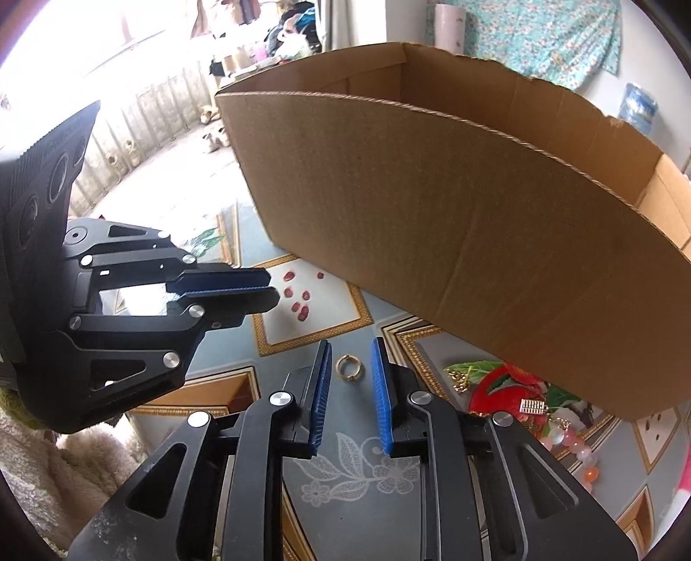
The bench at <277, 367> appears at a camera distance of 134 millimetres.
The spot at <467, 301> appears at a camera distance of 106 millimetres.
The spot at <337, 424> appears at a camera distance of 116 millimetres.
